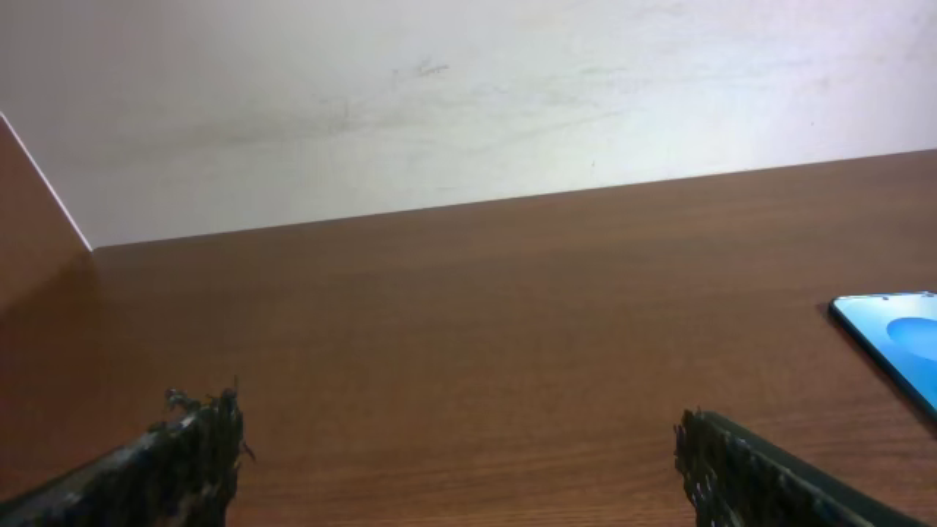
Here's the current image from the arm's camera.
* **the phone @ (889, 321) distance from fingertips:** 0.384 meters
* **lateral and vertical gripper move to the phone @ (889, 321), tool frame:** right 0.299 meters, down 0.112 meters
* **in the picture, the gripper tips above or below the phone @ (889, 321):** below
